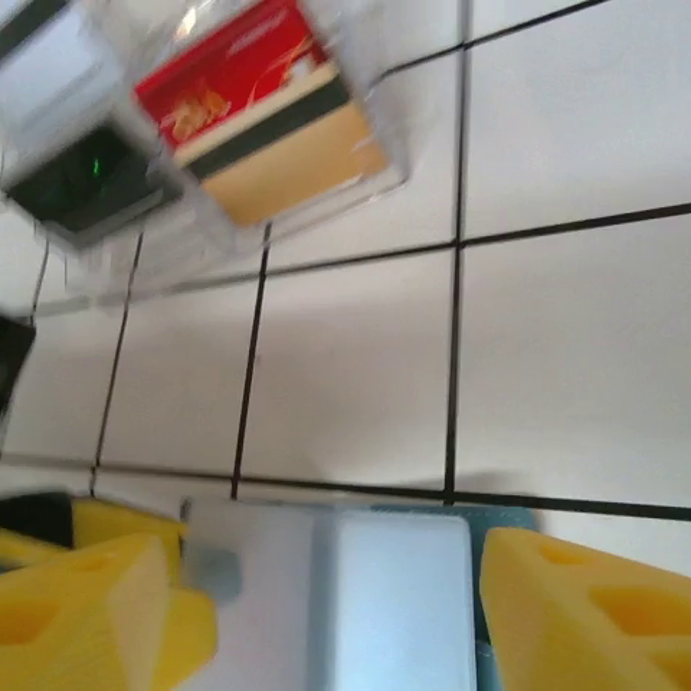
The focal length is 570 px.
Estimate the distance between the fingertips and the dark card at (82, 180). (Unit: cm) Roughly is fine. about 25 cm
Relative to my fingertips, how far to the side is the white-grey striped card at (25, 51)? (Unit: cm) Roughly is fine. 14 cm to the left
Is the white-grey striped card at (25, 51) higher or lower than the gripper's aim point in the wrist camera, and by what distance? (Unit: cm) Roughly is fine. 8 cm up
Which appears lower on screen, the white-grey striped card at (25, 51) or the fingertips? the fingertips
